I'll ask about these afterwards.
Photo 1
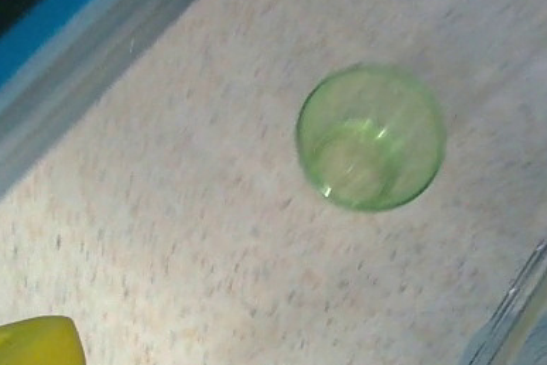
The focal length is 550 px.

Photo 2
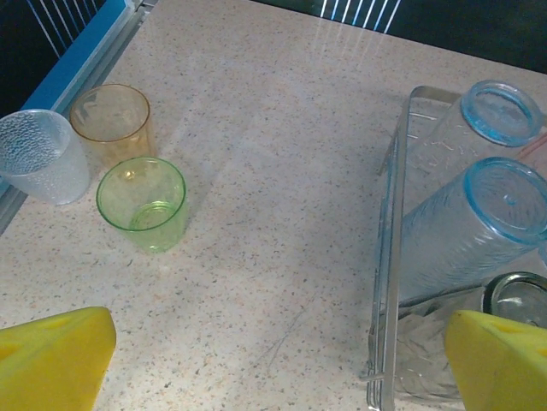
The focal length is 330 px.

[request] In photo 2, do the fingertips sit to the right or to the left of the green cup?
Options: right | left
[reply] right
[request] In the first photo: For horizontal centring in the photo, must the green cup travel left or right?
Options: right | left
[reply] left
